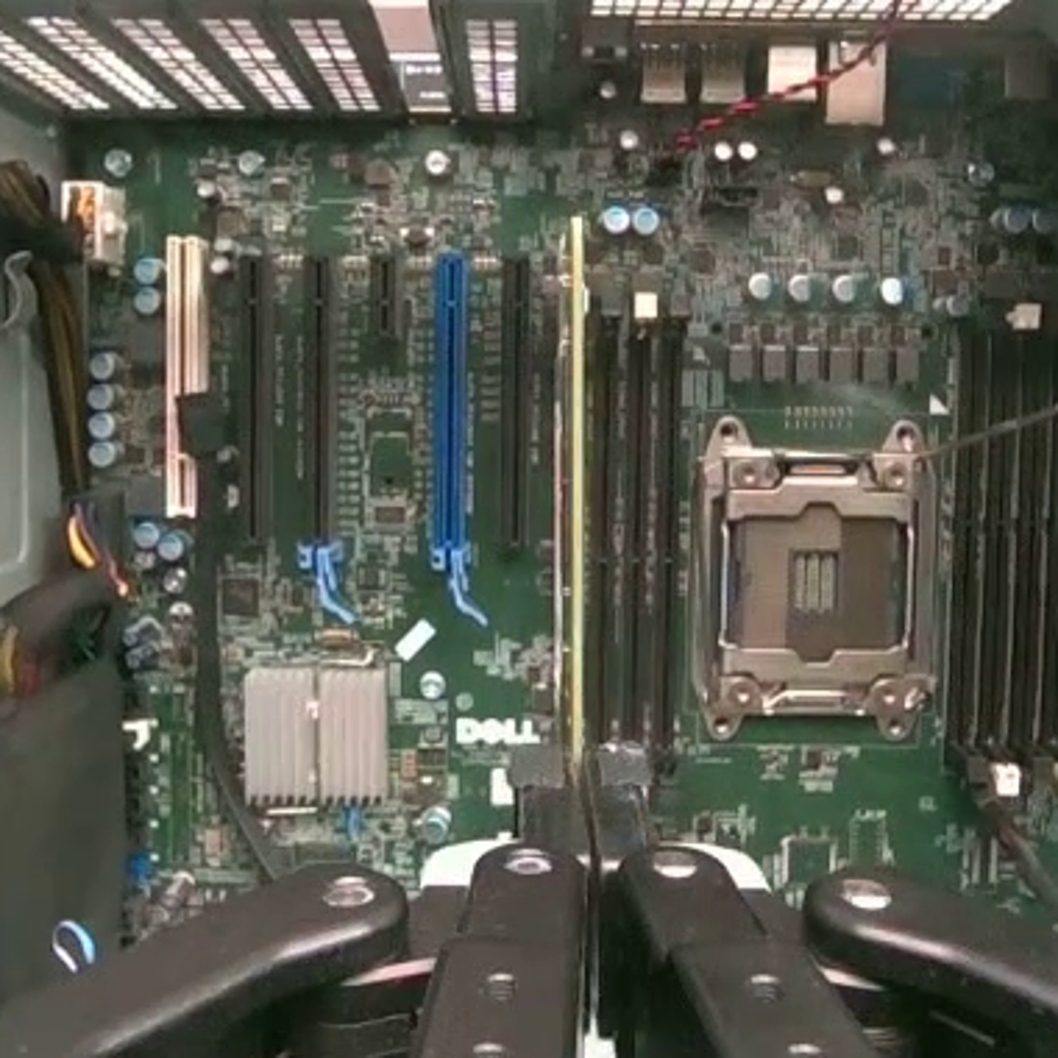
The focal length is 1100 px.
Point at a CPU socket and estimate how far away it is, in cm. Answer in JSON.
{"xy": [811, 538], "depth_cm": 34.6}
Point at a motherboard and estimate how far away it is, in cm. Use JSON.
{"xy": [650, 441], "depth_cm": 34.6}
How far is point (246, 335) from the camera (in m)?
0.339
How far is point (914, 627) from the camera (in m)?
0.348
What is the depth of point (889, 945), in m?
0.094
